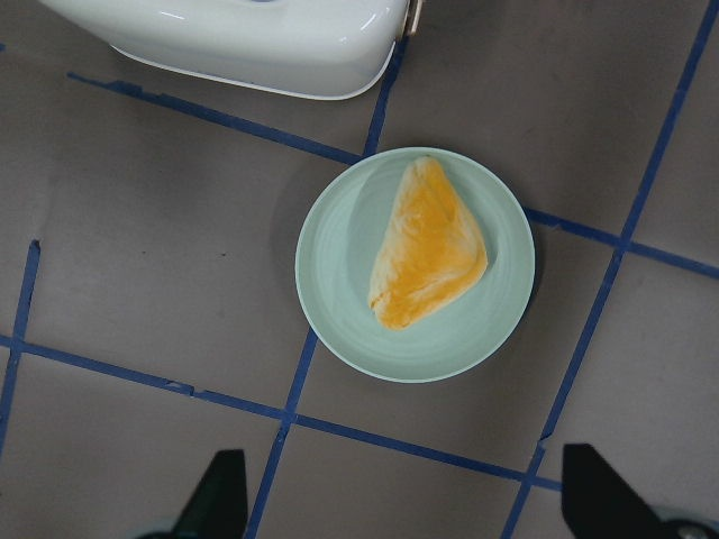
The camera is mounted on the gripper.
### Depth of the spot at (167, 289) from the viewer? (in inches)
~18 inches

### the depth at the spot at (636, 408)? (in inches)
~19 inches

### Depth reading at the spot at (458, 359)? (in inches)
~18 inches

